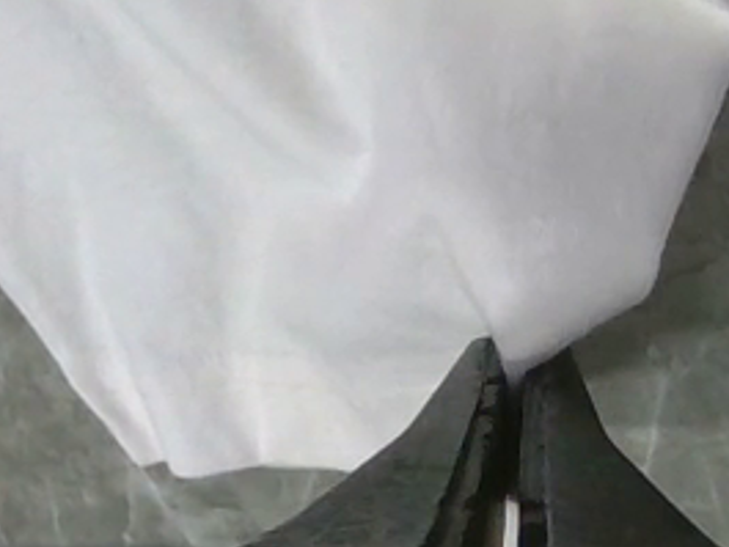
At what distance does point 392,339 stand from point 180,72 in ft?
0.21

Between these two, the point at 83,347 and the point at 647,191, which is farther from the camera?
the point at 83,347

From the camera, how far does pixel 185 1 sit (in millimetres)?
197

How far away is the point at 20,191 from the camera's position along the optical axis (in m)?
0.25

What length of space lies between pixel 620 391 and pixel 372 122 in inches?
2.56

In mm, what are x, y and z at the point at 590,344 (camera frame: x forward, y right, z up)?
(191, 40, -13)

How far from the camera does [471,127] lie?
0.569 feet

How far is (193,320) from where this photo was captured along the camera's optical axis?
239 millimetres

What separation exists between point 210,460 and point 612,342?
0.11 m

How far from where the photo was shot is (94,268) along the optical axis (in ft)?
0.81

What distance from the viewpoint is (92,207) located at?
0.788 ft

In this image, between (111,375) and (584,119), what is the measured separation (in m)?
0.14

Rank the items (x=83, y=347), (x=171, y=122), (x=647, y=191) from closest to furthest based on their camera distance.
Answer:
1. (x=647, y=191)
2. (x=171, y=122)
3. (x=83, y=347)

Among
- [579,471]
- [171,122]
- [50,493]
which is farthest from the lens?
[50,493]

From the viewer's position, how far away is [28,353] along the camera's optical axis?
279 millimetres

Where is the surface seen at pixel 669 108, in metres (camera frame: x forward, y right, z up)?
(0.156, 0.045, 0.025)

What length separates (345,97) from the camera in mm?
187

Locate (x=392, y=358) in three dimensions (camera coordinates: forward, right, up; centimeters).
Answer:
(21.2, 0.6, -1.6)

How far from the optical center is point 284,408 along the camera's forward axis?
0.24 metres

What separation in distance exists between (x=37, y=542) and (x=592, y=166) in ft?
0.72

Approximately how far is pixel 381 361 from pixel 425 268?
0.03 m

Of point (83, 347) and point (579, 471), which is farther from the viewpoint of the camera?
point (83, 347)

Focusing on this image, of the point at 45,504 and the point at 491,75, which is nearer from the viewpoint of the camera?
the point at 491,75
